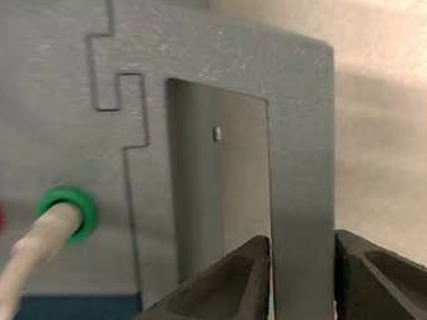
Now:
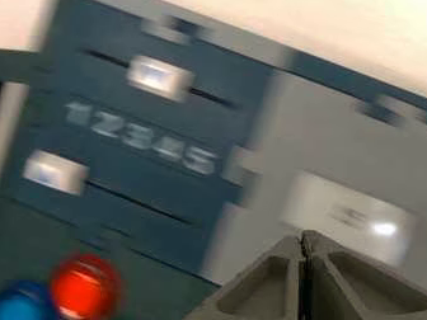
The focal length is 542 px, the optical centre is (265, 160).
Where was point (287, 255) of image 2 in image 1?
on the gripper
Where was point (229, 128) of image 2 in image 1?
out of view
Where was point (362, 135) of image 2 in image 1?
out of view
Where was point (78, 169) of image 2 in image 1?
out of view
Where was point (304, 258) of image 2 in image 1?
on the gripper
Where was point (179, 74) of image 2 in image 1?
out of view
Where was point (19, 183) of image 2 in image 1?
out of view
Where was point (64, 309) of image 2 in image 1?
out of view
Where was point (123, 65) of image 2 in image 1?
out of view
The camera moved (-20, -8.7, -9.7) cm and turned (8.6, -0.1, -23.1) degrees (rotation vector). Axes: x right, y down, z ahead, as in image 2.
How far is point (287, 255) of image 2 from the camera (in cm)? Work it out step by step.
In image 1: it moves with the camera, so can't triangulate
Estimated depth ≈ 11.6 cm
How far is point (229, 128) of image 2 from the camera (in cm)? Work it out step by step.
In image 1: out of view, so can't triangulate
Estimated depth ≈ 23.8 cm
